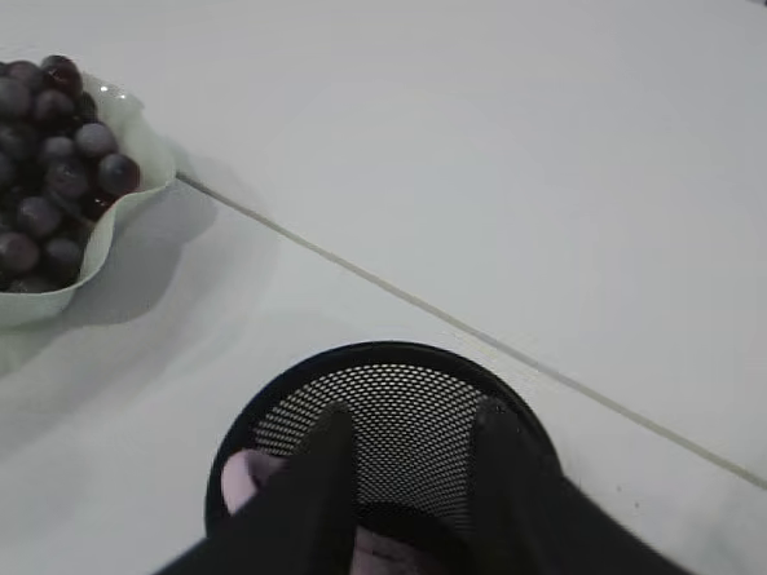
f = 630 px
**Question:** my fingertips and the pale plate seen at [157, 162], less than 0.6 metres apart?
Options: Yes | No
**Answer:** Yes

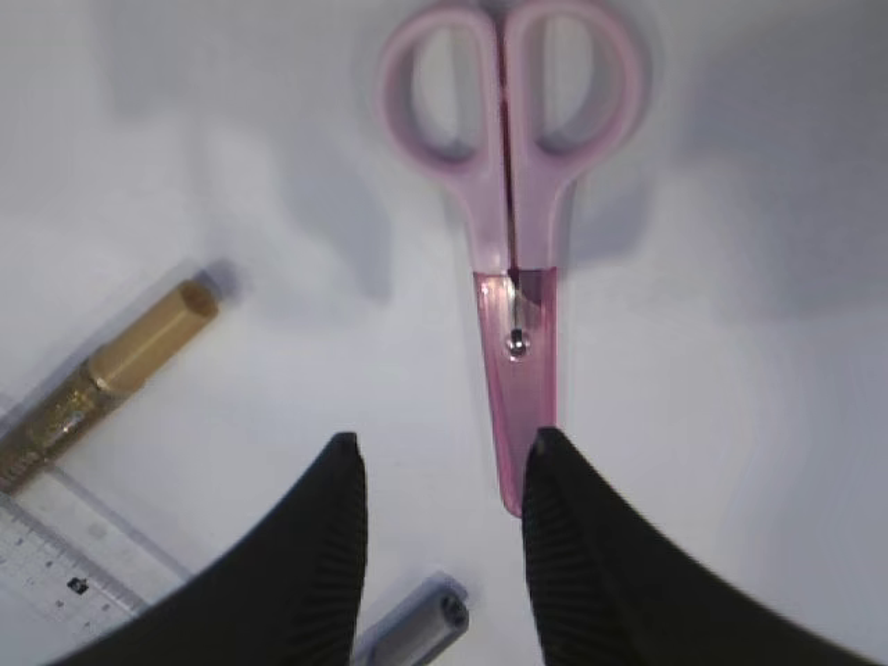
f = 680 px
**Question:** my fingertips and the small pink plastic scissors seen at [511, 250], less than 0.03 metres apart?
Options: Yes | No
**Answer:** No

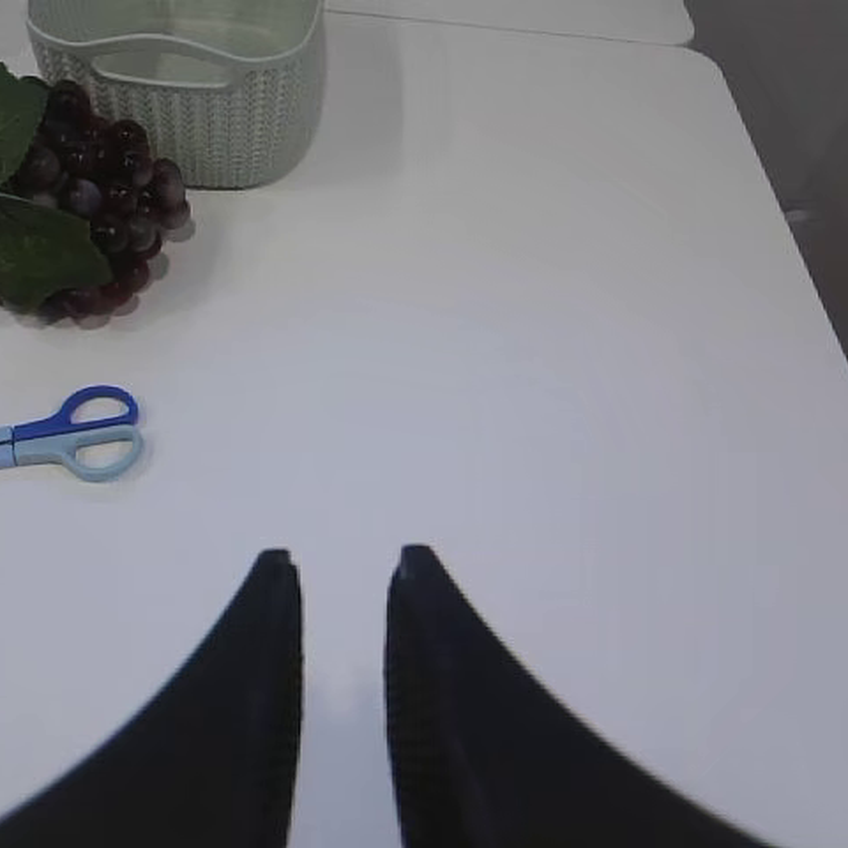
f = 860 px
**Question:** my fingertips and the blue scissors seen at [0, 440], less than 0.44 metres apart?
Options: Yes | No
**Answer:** Yes

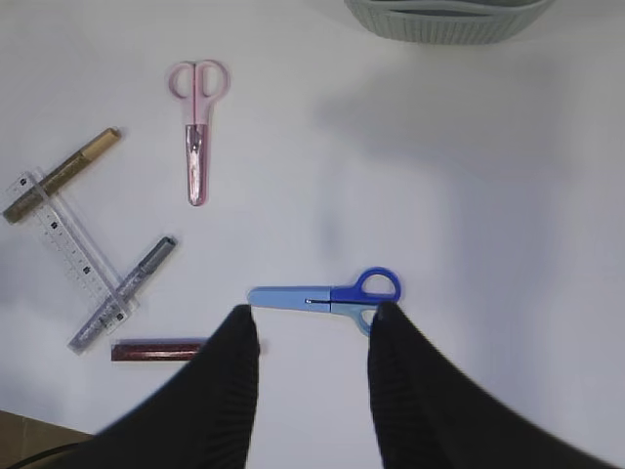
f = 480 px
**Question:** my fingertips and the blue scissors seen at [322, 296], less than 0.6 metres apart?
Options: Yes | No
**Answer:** Yes

